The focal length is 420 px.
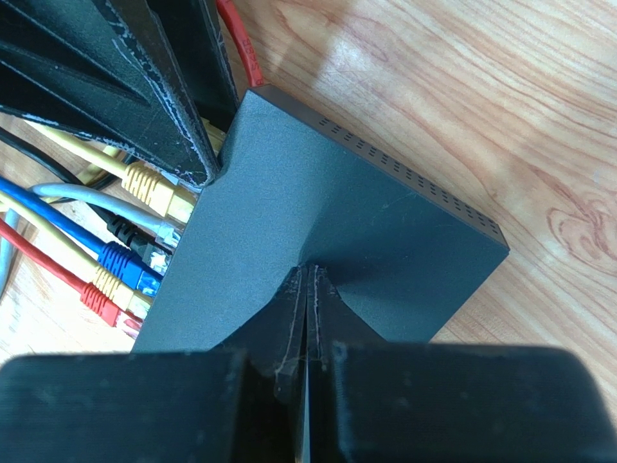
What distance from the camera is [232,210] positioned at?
0.15 m

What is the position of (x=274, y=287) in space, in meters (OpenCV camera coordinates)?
(-0.013, 0.021, 0.157)

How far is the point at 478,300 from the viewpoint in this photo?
0.545 ft

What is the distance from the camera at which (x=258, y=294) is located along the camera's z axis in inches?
6.29

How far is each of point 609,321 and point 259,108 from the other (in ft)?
0.48

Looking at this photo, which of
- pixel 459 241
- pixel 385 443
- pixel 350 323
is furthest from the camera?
pixel 459 241

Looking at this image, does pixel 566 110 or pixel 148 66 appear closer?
pixel 148 66

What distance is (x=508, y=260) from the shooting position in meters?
0.16

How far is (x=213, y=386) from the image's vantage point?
0.110 feet

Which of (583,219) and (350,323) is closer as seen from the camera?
(350,323)

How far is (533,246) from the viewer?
0.15 metres

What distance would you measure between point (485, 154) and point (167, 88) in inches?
4.29

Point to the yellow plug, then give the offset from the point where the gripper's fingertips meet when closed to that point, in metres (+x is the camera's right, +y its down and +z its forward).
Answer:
(154,188), offset (-0.059, -0.034, 0.013)

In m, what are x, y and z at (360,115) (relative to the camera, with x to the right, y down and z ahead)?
(0.020, -0.044, 0.158)

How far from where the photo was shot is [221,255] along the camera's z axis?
157 millimetres

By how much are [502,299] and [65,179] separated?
0.21 m

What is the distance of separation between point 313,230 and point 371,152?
0.03 metres

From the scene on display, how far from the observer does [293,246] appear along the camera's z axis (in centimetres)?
14.9
